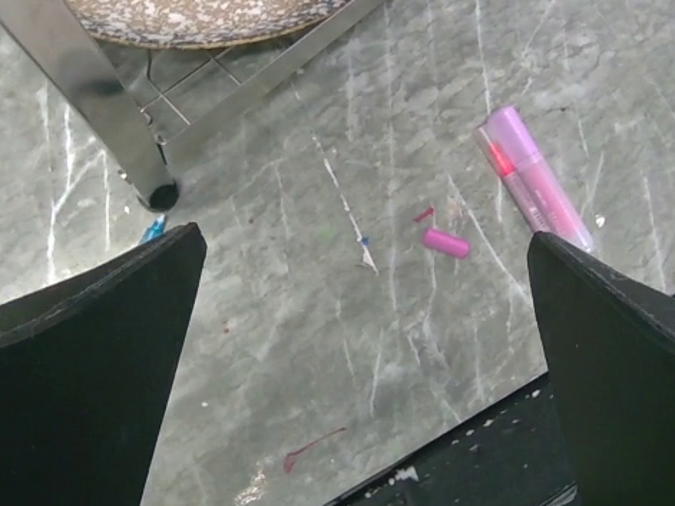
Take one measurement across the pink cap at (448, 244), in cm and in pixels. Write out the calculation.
Physical span ~ 3.2 cm
Endpoints: (423, 234), (468, 252)
Span in pixels = sqrt((468 - 423)**2 + (252 - 234)**2) = 48 px
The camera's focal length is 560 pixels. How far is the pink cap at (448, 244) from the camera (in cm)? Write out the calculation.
Distance from the camera = focal length * physical span / span in pixels = 560 * 3.2 / 48 = 37.3 cm
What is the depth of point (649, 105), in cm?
45.8
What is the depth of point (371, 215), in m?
0.373
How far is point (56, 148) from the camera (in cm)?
33.4
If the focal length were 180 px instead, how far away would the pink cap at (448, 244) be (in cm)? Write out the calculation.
Distance from the camera = focal length * physical span / span in pixels = 180 * 3.2 / 48 = 12.0 cm
